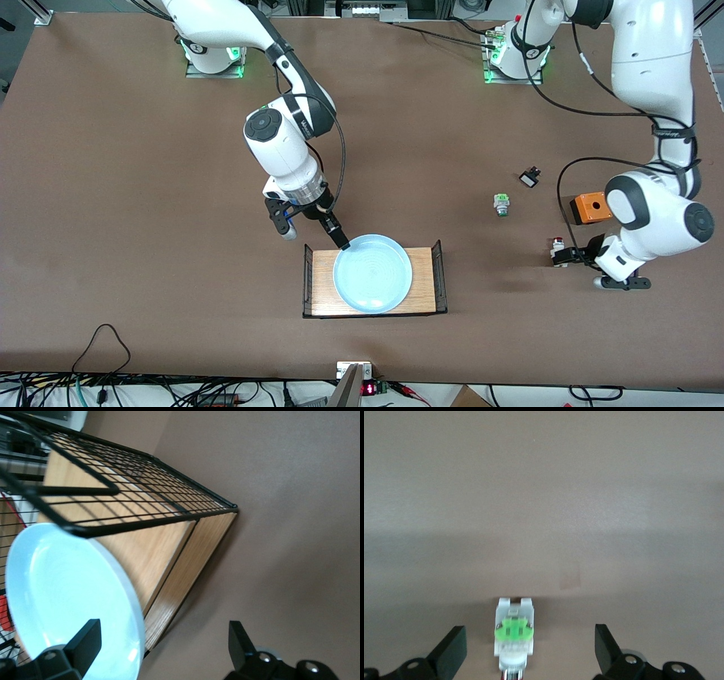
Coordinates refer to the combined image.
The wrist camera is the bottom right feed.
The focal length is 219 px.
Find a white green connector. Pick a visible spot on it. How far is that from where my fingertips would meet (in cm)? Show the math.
Where the fingertips would meet: pixel (531, 630), depth ≈ 16.4 cm
White green connector: pixel (513, 635), depth ≈ 20.5 cm
Ahead = object depth - fingertip depth = 20.5 - 16.4 = 4.1 cm
Right of the fingertips ≈ -2.1 cm
Down from the fingertips ≈ 2.0 cm
Total distance = sqrt(ahead^2 + right^2 + down^2) = sqrt(4.1^2 + (-2.1)^2 + 2.0^2) = 5.0 cm
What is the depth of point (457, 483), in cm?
20.9
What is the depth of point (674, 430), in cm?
24.3
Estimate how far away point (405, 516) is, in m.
0.20
